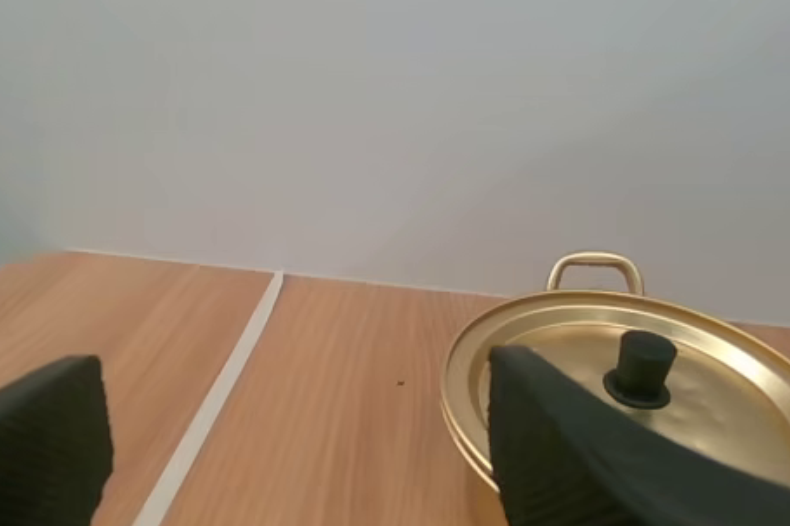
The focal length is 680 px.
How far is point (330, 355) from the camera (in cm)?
43.8
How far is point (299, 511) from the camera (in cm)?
32.0
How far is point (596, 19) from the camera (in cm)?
41.8
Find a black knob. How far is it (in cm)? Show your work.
Pixel: (638, 365)
Endpoints: (633, 406), (644, 332)
Span in pixels = √((644 - 633)² + (406 - 332)²) = 75 px
Actual span ≈ 3.1 cm
Depth = focal length × actual span / span in pixels = 680 × 3.1 / 75 = 28.1 cm
